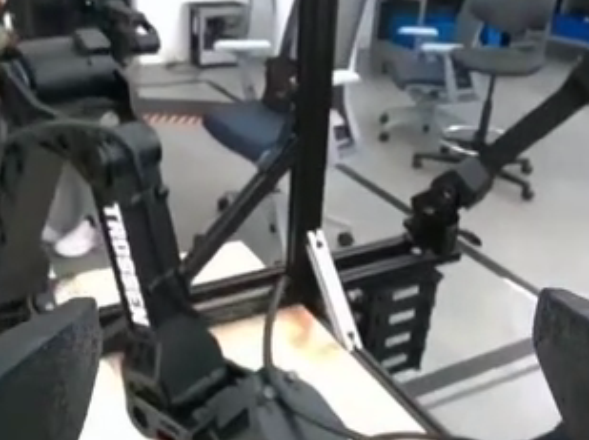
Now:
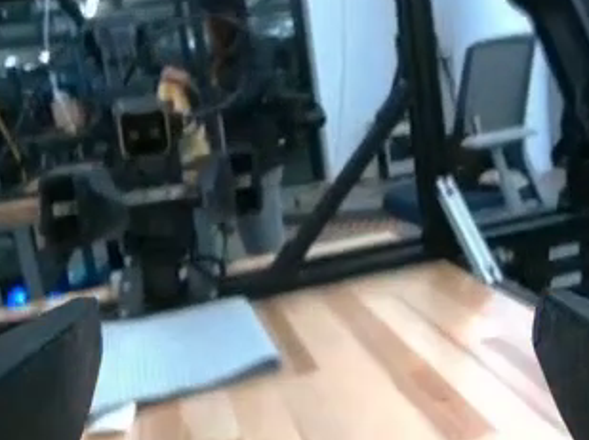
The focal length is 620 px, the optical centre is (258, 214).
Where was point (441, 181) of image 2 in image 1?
[312, 233]
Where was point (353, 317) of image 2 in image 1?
hidden
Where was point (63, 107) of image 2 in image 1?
out of view
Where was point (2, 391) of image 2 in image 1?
on the gripper
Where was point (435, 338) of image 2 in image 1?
hidden
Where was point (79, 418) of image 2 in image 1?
on the gripper
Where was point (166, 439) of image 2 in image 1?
out of view
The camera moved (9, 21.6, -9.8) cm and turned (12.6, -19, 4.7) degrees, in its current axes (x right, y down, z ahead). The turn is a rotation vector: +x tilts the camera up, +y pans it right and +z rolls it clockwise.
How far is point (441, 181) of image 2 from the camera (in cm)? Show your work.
Same point in image 1: (312, 233)
Lens distortion: small
Without the rotation = (312, 233) rotated by (-12.6, 19, -4.7) degrees = (548, 368)
Shift in y = 368 - 181 = 187 px
Pixels from centre = 368 - 214 = 154 px
Depth = (focal length × move down - pixels from centre × move ahead) / shift = (620 × 21.6 - 154 × (-9.8)) / 187 = (13392 - (-1509.2)) / 187 = 14901.2 / 187 = 79.7 cm
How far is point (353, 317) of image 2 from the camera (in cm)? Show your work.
Same point in image 1: hidden, so can't triangulate
Depth ≈ 68.4 cm
